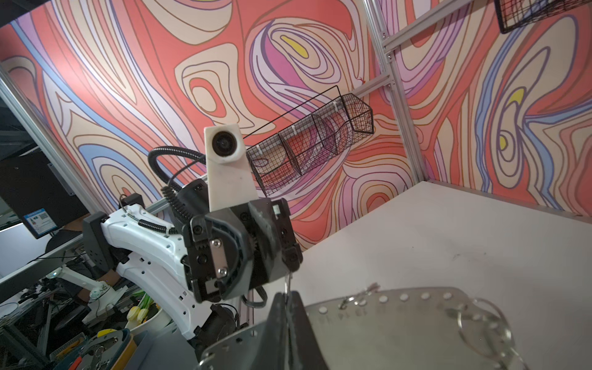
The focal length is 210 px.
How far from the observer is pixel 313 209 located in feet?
2.543

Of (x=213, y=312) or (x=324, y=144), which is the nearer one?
(x=213, y=312)

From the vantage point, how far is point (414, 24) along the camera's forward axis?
0.543 metres

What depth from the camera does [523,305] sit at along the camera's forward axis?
13.04 inches

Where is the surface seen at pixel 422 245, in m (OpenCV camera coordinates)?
(0.348, 0.143, 0.516)

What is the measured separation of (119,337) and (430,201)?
1049 millimetres

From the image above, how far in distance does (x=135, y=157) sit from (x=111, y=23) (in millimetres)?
350

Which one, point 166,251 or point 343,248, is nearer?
point 166,251

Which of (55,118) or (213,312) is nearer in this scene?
(213,312)

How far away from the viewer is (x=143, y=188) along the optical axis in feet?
2.197

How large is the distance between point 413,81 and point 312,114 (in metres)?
0.334

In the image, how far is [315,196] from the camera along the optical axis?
76.7cm

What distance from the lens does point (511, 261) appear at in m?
0.392

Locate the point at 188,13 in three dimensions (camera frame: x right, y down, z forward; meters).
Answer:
(-0.275, -0.465, 0.597)

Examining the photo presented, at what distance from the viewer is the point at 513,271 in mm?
377

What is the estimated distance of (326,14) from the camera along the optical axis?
65.2 centimetres

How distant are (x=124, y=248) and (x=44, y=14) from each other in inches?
26.20

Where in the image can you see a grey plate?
(400, 327)
